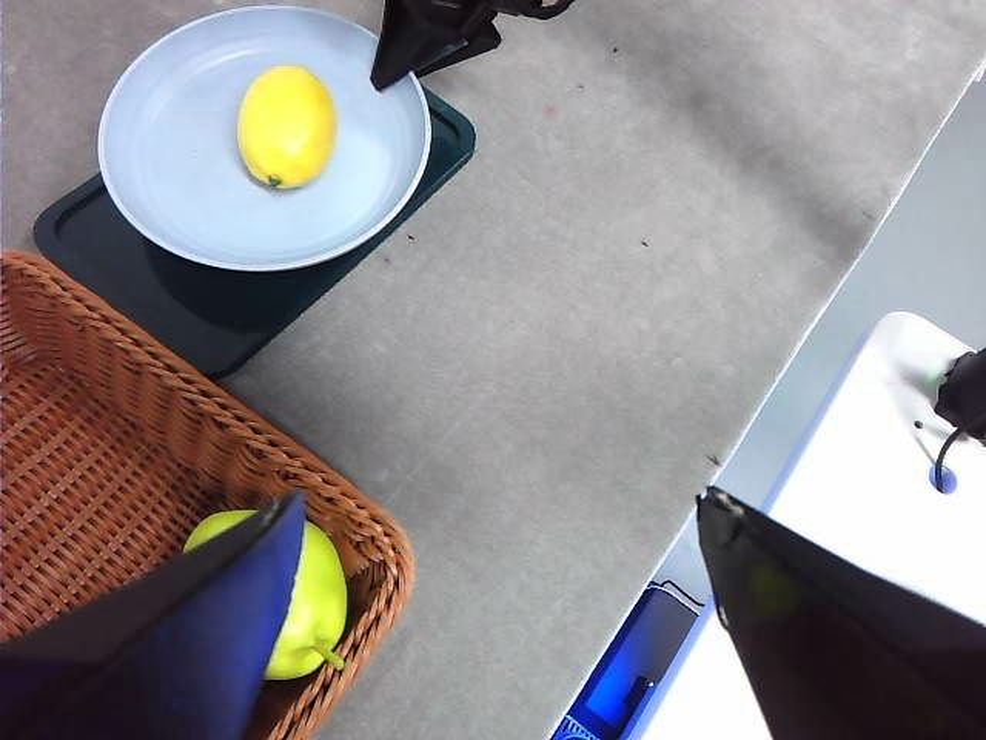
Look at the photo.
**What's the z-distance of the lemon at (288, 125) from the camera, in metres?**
0.431 metres.

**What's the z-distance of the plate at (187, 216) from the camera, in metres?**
0.446 metres.

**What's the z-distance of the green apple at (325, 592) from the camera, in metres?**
0.308 metres.

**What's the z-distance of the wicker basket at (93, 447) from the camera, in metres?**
0.384 metres.

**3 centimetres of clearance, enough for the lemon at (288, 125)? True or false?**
False.

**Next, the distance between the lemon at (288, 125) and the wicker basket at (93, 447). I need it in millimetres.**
219 millimetres.

